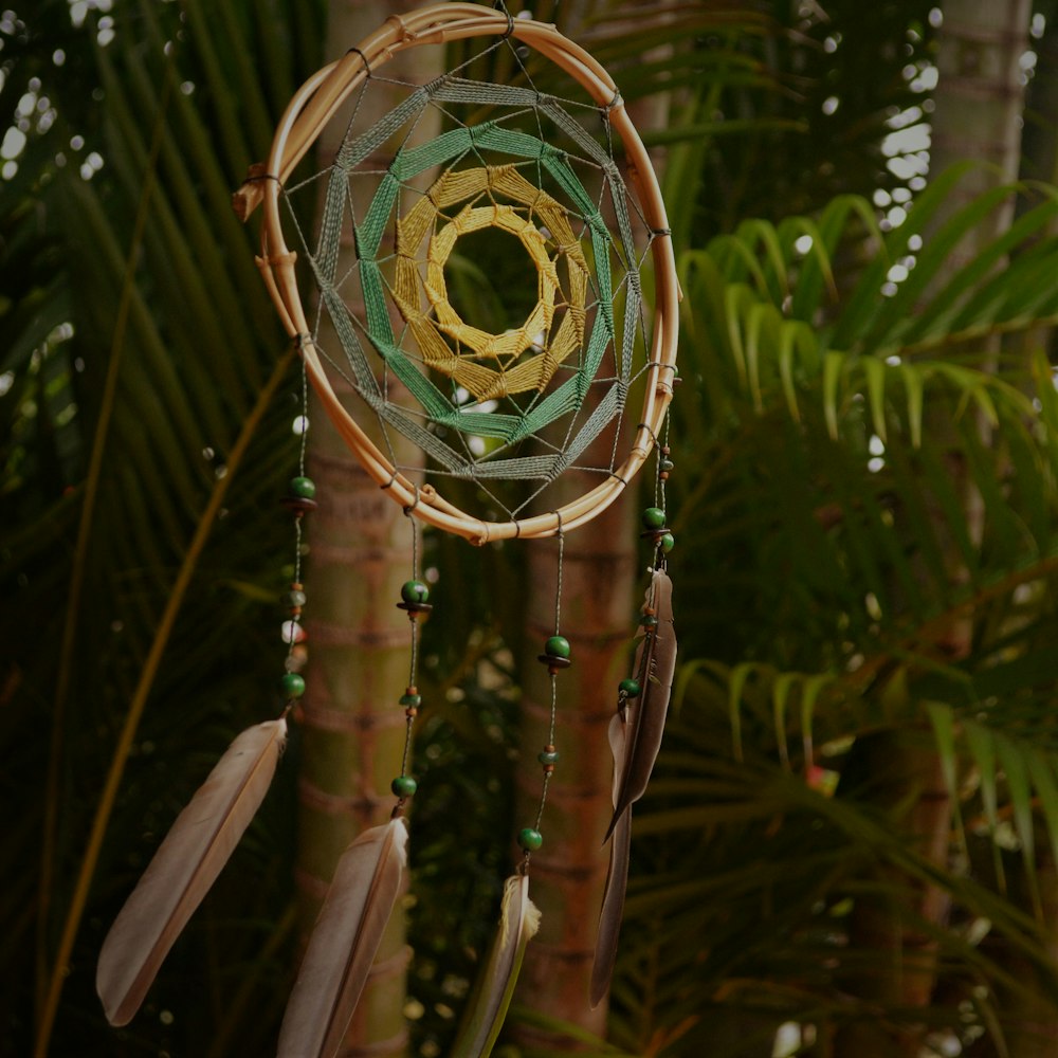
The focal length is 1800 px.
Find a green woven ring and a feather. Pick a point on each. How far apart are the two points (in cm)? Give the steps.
Green woven ring: at (412, 366), depth ~ 88.6 cm
Feather: at (184, 869), depth ~ 83.5 cm
Gap in the image plane ~ 25.8 cm
Depth gap = 88.6 - 83.5 = 5.1 cm
Distance = sqrt(gap in the image plane**2 + depth gap**2) = sqrt(25.8**2 + 5.1**2) = 26.3 cm
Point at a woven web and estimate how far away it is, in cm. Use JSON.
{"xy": [441, 332], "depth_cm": 89.3}
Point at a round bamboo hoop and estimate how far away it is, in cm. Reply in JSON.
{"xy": [287, 291], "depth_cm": 81.3}
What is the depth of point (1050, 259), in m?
1.279
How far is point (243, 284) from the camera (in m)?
1.184
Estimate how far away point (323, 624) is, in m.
1.090
